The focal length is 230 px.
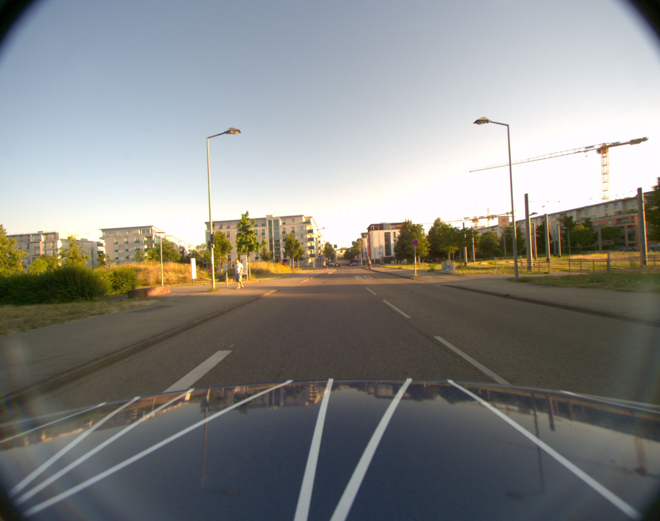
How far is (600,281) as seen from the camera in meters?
10.4

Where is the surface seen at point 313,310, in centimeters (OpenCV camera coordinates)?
(-63, 164, 802)

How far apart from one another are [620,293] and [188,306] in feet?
50.4

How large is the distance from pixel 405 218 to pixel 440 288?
45697mm

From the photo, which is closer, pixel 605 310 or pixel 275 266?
pixel 605 310

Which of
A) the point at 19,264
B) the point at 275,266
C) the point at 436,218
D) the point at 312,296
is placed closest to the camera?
the point at 312,296

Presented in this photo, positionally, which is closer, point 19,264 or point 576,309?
point 576,309

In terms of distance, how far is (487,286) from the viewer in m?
12.1

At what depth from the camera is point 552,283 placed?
1125 centimetres

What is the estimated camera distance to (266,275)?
28781 millimetres

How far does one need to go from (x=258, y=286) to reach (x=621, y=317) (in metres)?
15.8

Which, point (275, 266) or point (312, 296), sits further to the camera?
point (275, 266)

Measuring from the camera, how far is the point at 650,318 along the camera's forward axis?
550 cm

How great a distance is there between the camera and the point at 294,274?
28086mm

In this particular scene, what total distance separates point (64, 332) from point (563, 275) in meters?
24.1

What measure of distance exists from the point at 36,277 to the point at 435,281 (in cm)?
2292

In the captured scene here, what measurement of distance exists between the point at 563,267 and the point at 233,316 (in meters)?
28.7

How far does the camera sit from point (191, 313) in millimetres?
7531

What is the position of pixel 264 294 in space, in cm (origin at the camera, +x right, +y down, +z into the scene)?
(-330, 156, 1140)

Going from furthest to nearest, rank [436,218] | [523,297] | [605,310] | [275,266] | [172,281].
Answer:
[436,218] > [275,266] > [172,281] > [523,297] > [605,310]

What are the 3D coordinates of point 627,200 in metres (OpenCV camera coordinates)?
(95.13, -20.14, 74.43)

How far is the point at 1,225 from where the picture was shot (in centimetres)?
2245

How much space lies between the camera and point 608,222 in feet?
251
